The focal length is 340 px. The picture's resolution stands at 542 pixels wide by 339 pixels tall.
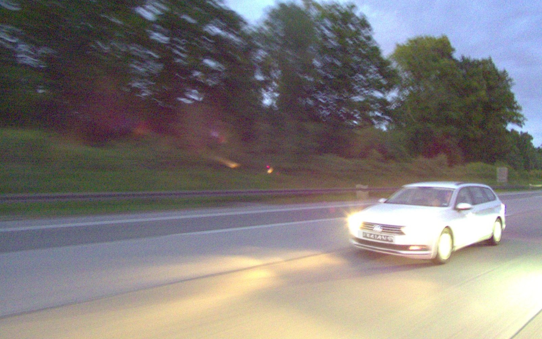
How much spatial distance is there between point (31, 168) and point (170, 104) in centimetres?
1494

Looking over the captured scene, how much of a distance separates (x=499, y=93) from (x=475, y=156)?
15246 millimetres

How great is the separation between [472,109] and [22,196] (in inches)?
2823

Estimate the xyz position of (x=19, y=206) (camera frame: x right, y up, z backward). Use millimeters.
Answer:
(-10038, -1420, -13932)

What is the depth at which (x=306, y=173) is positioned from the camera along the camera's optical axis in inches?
1130

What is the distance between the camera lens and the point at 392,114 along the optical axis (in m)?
45.3

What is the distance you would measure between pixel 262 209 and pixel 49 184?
33.1ft

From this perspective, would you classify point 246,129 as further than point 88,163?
Yes

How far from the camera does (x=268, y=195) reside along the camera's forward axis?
836 inches

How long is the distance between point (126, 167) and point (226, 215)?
9.29 metres

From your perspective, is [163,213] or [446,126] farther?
[446,126]

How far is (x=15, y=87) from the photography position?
21413mm

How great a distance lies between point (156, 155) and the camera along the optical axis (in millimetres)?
21364

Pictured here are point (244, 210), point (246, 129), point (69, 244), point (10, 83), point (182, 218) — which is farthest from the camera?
point (246, 129)

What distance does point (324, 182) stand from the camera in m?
28.9

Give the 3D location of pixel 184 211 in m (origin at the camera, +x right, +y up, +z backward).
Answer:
(-3.88, -1.85, -15.32)

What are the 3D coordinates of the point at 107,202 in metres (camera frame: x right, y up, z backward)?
(-7.39, -1.43, -15.54)

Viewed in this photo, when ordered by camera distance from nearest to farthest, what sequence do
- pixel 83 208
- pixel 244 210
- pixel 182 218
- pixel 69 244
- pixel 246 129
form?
1. pixel 69 244
2. pixel 182 218
3. pixel 83 208
4. pixel 244 210
5. pixel 246 129

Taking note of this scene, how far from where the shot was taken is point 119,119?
30006mm

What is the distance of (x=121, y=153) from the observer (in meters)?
20.4

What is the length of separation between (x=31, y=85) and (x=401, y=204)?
24109 millimetres

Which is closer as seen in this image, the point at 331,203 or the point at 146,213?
the point at 146,213

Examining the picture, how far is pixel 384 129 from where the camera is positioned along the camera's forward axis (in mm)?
61024
